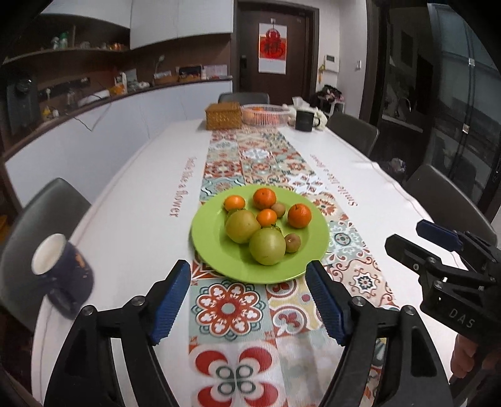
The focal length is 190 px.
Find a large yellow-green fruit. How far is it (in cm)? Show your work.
Location: (242, 225)
Endpoints: (230, 238), (252, 213)
Size in pixels = √((252 − 230)² + (238 − 213)²) = 33 px
Actual size ≈ 4.7 cm
Depth = focal length × actual size / size in pixels = 190 × 4.7 / 33 = 27.1 cm
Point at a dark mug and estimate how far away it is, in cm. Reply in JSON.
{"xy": [305, 117], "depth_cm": 76.7}
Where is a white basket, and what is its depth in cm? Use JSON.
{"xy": [254, 115], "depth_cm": 81.6}
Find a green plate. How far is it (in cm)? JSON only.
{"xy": [230, 259], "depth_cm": 25.7}
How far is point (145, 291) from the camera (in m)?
0.221
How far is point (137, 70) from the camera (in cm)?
141.9
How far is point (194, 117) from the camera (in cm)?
167.6
